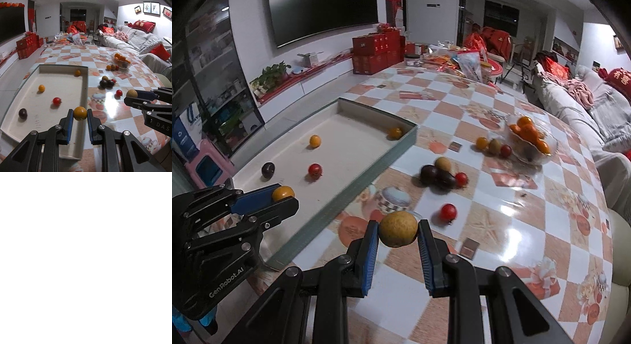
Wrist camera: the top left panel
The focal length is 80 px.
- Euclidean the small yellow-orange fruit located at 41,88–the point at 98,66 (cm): 28
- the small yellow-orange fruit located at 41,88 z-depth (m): 0.22
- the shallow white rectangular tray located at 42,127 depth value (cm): 15
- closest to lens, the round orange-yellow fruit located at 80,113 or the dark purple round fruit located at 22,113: round orange-yellow fruit
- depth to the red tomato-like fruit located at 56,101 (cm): 19
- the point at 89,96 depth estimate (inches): 10
